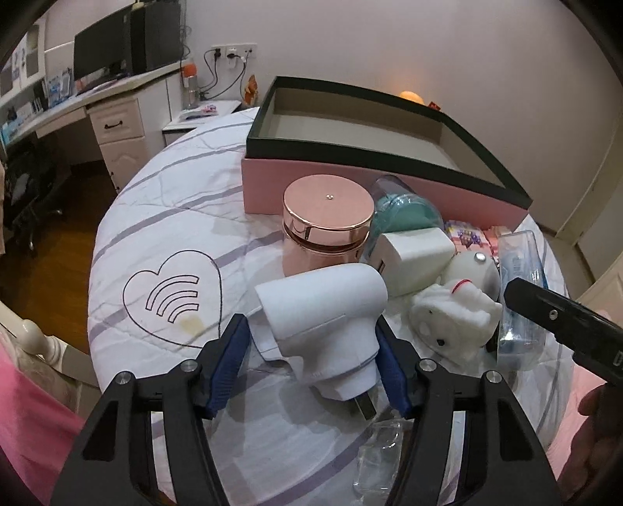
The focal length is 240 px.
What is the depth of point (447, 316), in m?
0.104
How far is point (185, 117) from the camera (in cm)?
91.0
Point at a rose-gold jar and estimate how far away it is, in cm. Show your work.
Location: (327, 211)
Endpoints: (283, 224), (369, 225)
Apparent span = sqrt((369 - 283)^2 + (225 - 224)^2) = 86 px
True span: about 4.0 cm
Distance = focal length * true span / apparent span = 240 * 4.0 / 86 = 11.2 cm
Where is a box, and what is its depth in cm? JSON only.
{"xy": [310, 127], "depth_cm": 27.4}
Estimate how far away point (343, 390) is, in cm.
7.8
